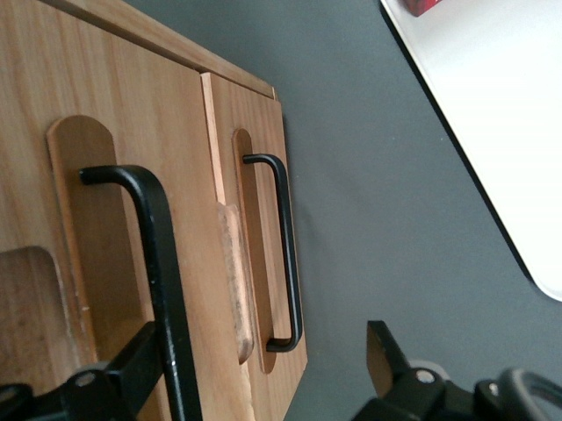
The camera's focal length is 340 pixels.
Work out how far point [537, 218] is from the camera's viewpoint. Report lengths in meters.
approx. 0.33 m
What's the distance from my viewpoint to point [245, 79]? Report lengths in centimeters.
approx. 30 cm
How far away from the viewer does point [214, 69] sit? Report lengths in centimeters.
approx. 25 cm
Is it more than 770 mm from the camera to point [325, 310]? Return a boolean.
false
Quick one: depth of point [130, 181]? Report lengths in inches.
approx. 5 in
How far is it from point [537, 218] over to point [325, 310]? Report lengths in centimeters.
approx. 25 cm
